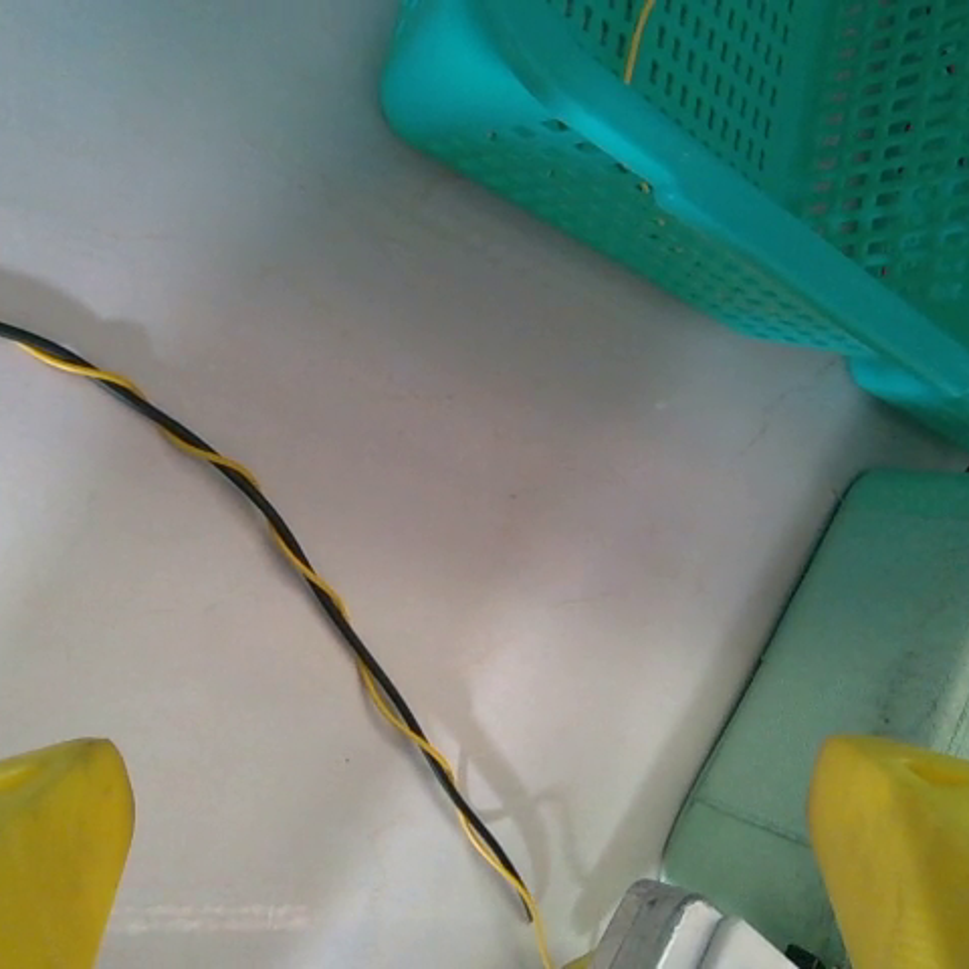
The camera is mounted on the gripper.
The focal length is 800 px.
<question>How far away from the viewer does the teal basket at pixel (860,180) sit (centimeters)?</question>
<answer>33.3 cm</answer>
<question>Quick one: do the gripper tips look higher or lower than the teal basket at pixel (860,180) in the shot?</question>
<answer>Lower</answer>
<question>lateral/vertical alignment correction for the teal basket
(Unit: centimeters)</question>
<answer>Right by 16.8 cm; up by 4.3 cm</answer>
